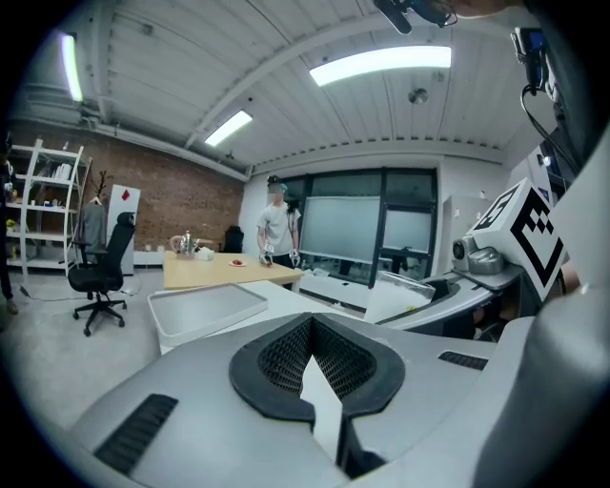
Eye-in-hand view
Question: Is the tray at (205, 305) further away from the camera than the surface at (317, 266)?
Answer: no

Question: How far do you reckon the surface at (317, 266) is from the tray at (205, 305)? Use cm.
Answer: Roughly 267 centimetres.

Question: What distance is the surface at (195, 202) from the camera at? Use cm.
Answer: Its depth is about 290 centimetres.

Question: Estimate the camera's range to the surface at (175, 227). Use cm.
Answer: The depth is 258 centimetres.

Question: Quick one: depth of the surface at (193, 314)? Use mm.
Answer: The camera is 351 millimetres from the surface at (193, 314).

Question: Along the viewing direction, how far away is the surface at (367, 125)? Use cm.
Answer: Approximately 174 centimetres.

